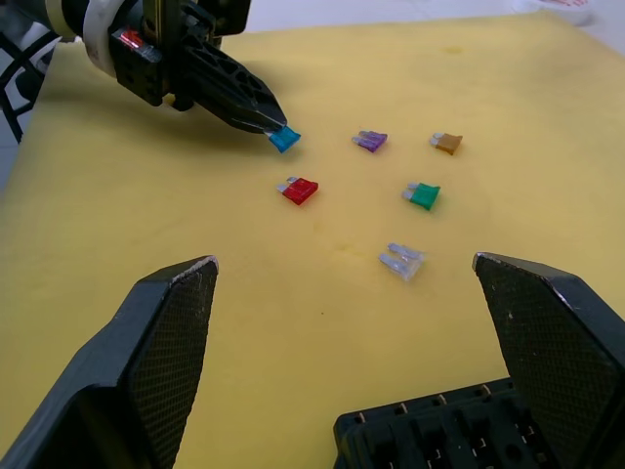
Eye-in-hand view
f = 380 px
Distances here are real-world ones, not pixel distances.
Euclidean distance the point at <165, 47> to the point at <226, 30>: 3 inches
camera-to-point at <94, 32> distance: 8 inches
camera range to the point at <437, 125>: 10 inches
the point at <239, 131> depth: 10 inches
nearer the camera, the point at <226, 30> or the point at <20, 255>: The point at <20, 255>
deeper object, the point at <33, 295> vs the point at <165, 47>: The point at <165, 47>
